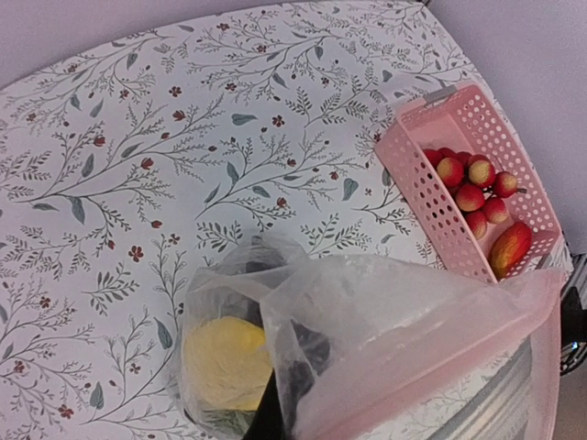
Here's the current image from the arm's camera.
1. How much extra distance from the camera does the spot at pixel (369, 77) have compared with the spot at pixel (470, 207)?
A: 9.3 centimetres
B: 6.6 centimetres
A
2. Distance, the spot at pixel (477, 126) to the spot at pixel (388, 71)?
A: 11.6 centimetres
B: 17.4 centimetres
B
3. hey which is further back, the spot at pixel (388, 71) or the spot at pixel (225, 252)
A: the spot at pixel (225, 252)
B: the spot at pixel (388, 71)
B
4. dist the spot at pixel (258, 246) to the spot at pixel (225, 252)?
A: 7.7 centimetres
B: 3.7 centimetres
B
5. Say the depth of the spot at pixel (258, 246).
A: 34.1 centimetres
B: 23.0 centimetres
C: 50.6 centimetres
D: 15.5 centimetres
A
6. If you stretched a string from the spot at pixel (470, 207) straight to the spot at pixel (369, 77), how long would it be?
A: 25.3 centimetres
B: 16.8 centimetres
A
